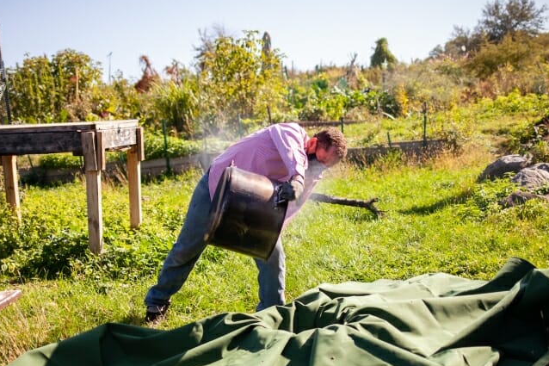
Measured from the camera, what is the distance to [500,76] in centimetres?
1827

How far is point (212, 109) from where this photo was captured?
41.1ft

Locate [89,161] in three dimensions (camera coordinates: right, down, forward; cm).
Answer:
(-175, -20, 534)

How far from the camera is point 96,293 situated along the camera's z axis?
488 cm

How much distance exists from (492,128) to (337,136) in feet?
30.9

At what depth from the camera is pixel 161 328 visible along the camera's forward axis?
4142 millimetres

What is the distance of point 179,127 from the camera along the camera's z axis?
42.7 feet

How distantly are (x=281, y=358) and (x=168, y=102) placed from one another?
1064 centimetres

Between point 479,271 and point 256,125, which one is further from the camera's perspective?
point 256,125

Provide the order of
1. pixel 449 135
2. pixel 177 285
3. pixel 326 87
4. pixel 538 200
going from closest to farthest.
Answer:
pixel 177 285 → pixel 538 200 → pixel 449 135 → pixel 326 87

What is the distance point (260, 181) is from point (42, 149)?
9.25ft

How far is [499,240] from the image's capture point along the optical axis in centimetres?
579

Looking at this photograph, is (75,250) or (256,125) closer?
(75,250)

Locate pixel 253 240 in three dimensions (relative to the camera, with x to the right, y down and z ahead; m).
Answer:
(-0.13, 0.37, 3.60)

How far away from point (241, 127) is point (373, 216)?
5.73m

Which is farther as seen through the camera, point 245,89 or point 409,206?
point 245,89

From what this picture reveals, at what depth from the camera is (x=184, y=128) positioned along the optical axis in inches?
511

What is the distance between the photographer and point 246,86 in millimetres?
12287

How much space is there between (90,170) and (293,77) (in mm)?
20621

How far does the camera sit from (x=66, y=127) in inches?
217

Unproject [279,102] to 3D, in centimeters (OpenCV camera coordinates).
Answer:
(11, -186, 1327)

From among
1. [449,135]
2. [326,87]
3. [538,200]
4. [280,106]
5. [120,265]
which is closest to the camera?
[120,265]

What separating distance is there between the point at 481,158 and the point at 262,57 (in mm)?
5111
